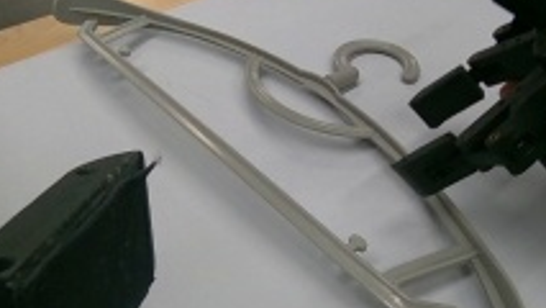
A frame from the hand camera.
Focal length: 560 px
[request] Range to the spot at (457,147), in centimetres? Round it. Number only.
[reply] 27
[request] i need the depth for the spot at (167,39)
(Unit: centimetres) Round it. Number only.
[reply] 45
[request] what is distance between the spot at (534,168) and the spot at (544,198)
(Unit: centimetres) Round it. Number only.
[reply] 3
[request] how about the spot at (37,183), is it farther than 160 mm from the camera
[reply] yes
